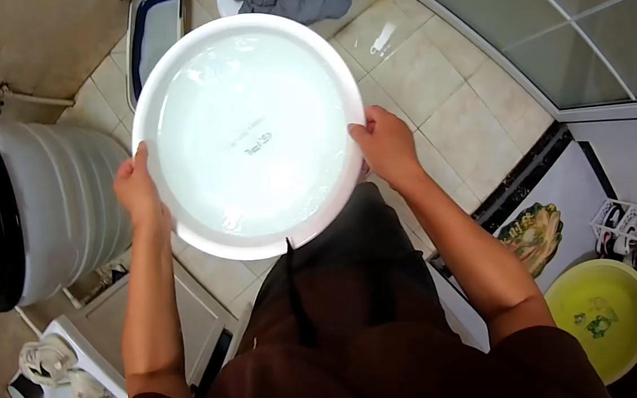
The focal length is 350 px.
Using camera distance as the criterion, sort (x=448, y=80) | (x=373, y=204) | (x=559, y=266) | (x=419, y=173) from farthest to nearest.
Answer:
(x=559, y=266), (x=448, y=80), (x=373, y=204), (x=419, y=173)

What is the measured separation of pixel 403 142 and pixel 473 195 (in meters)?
1.113

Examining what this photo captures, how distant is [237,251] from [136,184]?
17.1 centimetres

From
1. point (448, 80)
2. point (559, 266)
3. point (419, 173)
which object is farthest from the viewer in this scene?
point (559, 266)

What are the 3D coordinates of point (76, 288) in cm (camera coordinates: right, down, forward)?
(-102.9, 41.9, 118.1)

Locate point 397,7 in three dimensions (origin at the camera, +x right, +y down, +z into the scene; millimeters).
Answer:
(326, -793, 1261)

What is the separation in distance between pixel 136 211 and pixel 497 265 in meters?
0.452

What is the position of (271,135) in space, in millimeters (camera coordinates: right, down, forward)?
(-80, -106, 575)

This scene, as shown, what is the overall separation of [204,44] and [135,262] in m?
0.327

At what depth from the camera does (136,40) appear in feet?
3.828

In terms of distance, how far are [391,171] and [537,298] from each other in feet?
0.775

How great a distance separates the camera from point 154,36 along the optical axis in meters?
1.155

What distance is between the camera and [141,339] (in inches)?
14.65

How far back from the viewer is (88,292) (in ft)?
3.911

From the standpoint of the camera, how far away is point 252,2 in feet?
2.707

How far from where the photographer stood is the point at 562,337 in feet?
0.894

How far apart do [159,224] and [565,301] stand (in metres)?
1.884

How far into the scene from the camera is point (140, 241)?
41.6 centimetres

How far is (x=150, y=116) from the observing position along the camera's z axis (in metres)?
0.479

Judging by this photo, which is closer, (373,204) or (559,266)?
(373,204)

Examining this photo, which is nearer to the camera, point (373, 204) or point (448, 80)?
point (373, 204)

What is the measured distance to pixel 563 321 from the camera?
1476 millimetres
